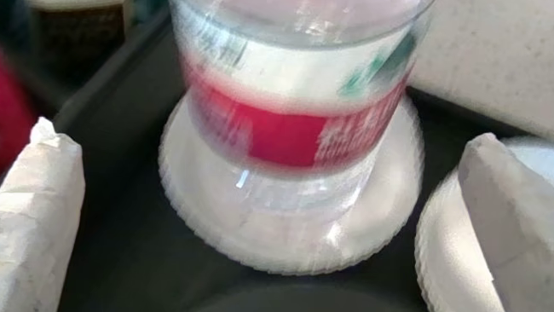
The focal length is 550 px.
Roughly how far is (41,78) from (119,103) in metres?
0.026

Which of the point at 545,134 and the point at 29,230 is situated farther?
the point at 545,134

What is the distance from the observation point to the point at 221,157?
0.524 ft

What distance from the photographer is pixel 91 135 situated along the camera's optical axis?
17.3 cm

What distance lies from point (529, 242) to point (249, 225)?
0.345 feet

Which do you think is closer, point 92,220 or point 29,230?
point 29,230

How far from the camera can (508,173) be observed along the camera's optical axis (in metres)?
0.106

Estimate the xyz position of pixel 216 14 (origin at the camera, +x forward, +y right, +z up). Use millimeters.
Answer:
(111, -13, 28)

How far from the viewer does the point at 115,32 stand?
206 mm

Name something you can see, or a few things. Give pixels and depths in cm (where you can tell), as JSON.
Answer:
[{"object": "water bottle", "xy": [298, 54]}, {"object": "coaster", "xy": [199, 226], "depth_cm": 19.1}]

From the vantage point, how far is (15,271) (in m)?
0.077

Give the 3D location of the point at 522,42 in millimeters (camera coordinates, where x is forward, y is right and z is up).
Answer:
(263, 111, 52)

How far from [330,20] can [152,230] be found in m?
0.120

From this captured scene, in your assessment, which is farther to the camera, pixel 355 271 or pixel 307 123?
pixel 355 271

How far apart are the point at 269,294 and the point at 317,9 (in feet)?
0.346

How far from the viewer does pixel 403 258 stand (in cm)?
19.8

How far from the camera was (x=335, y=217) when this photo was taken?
0.622 ft

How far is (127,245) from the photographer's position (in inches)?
7.62
